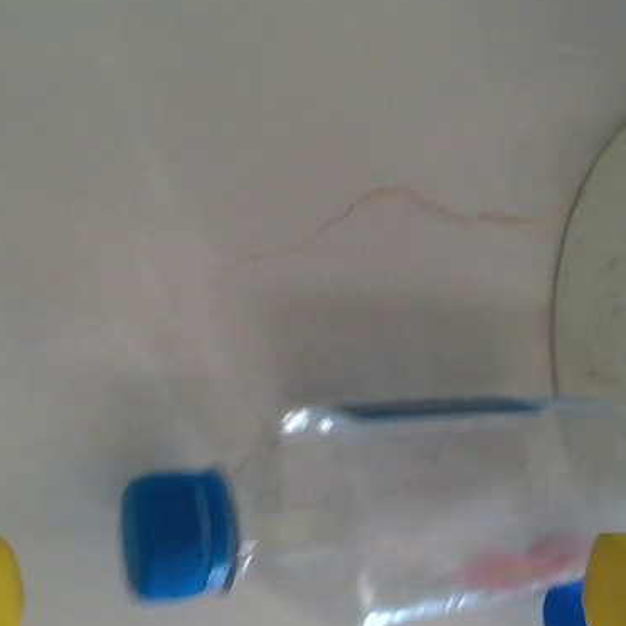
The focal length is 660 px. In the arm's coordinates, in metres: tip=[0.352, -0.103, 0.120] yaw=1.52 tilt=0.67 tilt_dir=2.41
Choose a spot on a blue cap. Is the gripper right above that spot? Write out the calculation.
Blue cap: pixel (179, 519)
Spot straight below the gripper: (172, 489)
Error right in the image ≈ 0.000 m
Error up in the image ≈ -0.006 m
Image right, in the arm's axes = (cos(yaw), sin(yaw)) = (cos(1.52), sin(1.52)) = (0.051, 0.999)
Image up, in the arm's axes = (-sin(yaw), cos(yaw)) = (-0.999, 0.051)
Move = error right × image right + error up × image up = 0.000 × (0.051, 0.999) + (-0.006) × (-0.999, 0.051) = (0.006, 0.000) m
Target = tip + move = (0.352, -0.103) + (0.006, 0.000) = (0.358, -0.103) m
Length of the move = √(0.006² + 0.000²) = 0.006 m
Lined up (within 0.02 m)? 0.006 < 0.02, so yes
